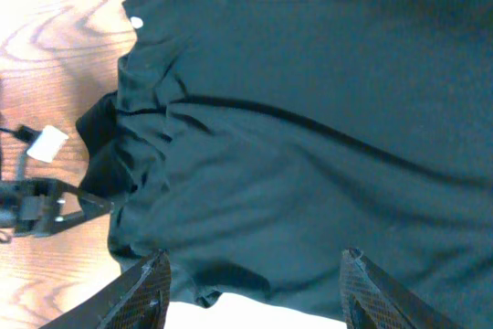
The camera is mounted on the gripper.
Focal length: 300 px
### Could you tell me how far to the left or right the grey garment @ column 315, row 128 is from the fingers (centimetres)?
Right: 7.5 cm.

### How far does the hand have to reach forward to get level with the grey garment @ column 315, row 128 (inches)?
Approximately 11.4 in.

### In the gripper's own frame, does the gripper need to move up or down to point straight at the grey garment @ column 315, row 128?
Down.

